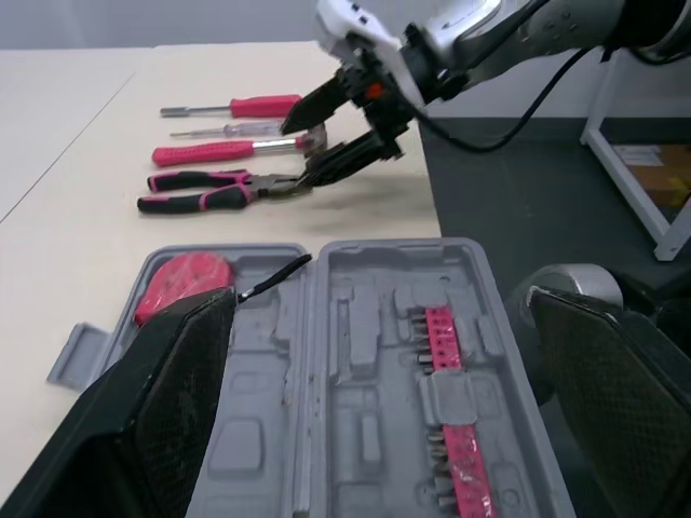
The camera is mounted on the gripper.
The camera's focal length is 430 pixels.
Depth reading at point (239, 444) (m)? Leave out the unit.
0.227
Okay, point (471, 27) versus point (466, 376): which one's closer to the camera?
point (466, 376)
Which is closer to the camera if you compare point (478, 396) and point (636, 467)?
point (636, 467)
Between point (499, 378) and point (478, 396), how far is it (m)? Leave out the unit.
0.018
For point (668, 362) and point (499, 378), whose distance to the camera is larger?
point (499, 378)
